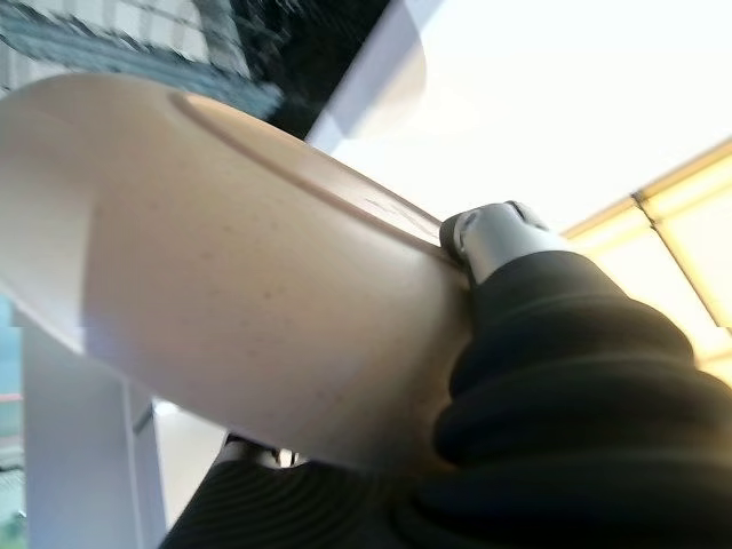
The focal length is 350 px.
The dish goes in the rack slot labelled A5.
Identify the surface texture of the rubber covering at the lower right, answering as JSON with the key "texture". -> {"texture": "ribbed"}
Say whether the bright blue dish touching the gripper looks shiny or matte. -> The dish is a pale beige-pink, not bright blue, and it has a slight sheen.
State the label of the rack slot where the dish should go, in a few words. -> Slot A5
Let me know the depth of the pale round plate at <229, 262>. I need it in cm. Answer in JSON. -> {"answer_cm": 6.7}
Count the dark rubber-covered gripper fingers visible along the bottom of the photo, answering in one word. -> Two
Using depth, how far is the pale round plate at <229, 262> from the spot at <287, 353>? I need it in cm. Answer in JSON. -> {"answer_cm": 2.1}
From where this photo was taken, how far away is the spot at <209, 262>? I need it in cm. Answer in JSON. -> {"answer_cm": 6.7}
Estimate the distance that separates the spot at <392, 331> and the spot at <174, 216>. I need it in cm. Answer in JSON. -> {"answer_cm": 4.9}
